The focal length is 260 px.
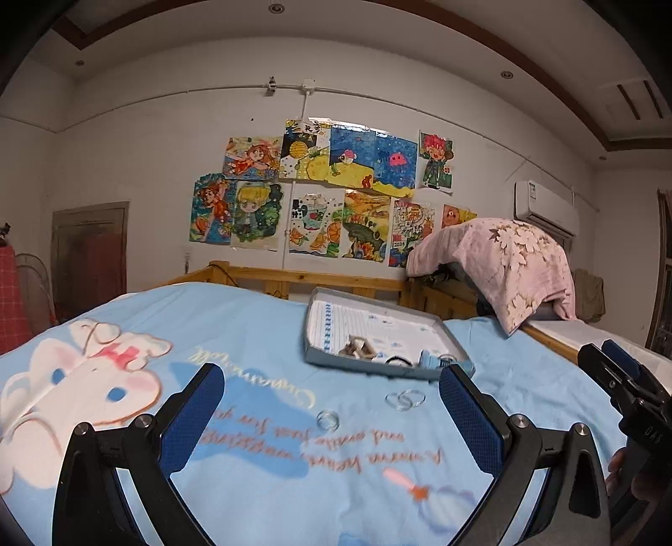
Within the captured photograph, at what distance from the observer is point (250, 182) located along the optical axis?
48.38 inches

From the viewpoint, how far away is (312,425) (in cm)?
30.7

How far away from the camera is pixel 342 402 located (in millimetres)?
362

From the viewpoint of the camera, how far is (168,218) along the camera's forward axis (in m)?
1.206

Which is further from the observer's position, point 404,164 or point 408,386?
point 404,164

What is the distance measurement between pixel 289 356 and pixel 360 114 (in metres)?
1.386

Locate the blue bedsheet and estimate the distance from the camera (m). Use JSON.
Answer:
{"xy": [261, 328], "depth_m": 0.461}

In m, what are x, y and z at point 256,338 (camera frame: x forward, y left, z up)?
(0.434, 0.132, -0.077)

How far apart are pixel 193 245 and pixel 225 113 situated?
0.788m

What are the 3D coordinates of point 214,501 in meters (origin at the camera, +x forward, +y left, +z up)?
(0.149, 0.100, -0.175)

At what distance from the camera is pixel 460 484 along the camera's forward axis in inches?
7.94

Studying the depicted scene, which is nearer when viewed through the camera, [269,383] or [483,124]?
[269,383]

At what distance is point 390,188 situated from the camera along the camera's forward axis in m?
1.321

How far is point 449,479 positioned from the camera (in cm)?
21.0

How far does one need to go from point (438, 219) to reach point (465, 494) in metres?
1.452

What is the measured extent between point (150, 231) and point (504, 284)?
5.574 feet

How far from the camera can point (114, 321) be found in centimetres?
33.7

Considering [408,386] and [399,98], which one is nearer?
[408,386]
